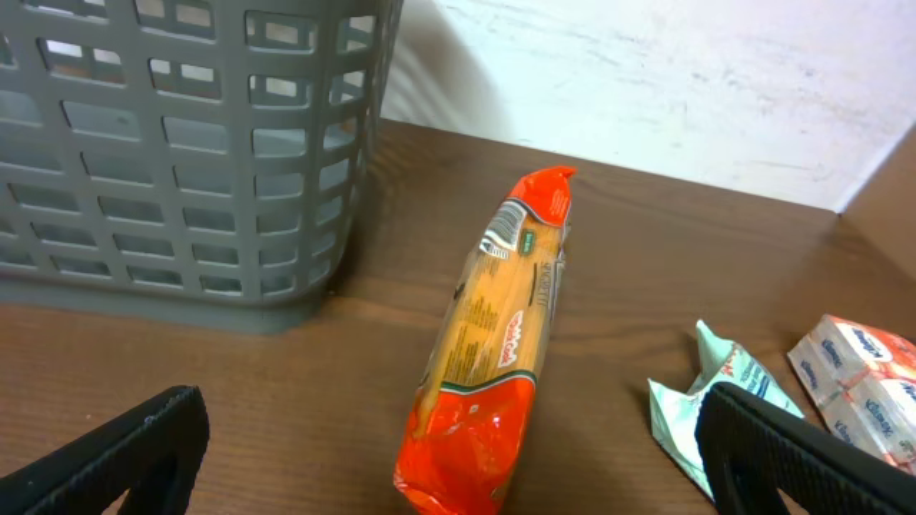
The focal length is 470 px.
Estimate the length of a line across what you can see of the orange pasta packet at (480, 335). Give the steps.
Physical span ≈ 5.9 cm
Opposite edges: (443, 325), (543, 353)
Span in the image = sqrt((543 - 443)^2 + (353 - 325)^2) = 104 px
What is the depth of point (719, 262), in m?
0.472
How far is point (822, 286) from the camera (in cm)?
47.4
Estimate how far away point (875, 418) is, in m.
0.288
